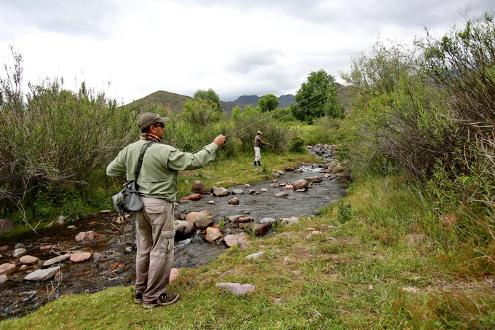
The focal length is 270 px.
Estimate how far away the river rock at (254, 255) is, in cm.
469.5
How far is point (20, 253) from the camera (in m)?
6.09
